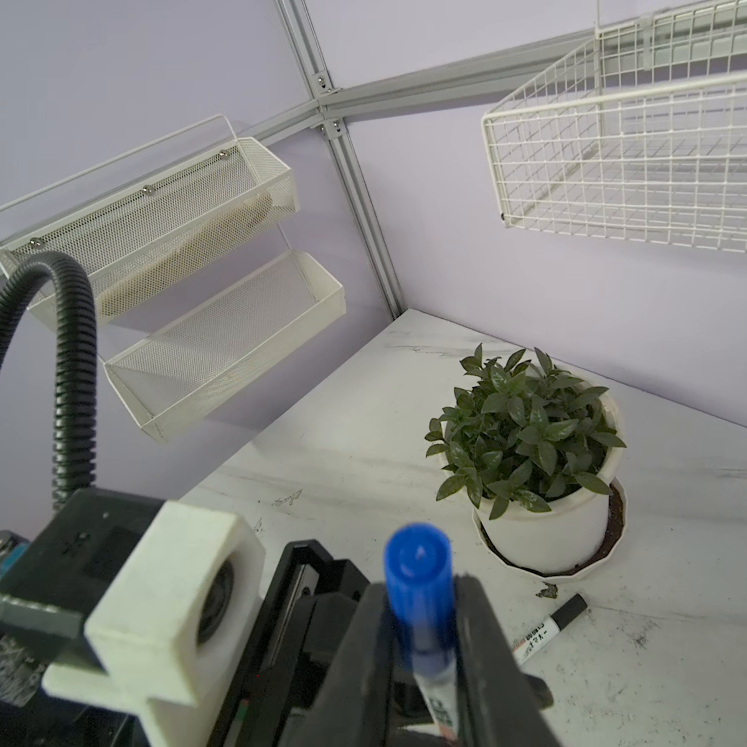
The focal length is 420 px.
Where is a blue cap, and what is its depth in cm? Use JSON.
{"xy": [419, 582], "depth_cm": 7.4}
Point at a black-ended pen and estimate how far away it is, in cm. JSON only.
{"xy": [548, 629], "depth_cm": 38.3}
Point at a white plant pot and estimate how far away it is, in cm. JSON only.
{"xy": [552, 540], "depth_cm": 37.5}
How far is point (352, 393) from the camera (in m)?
0.75
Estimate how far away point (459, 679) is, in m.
0.08
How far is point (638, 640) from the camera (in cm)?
36.6
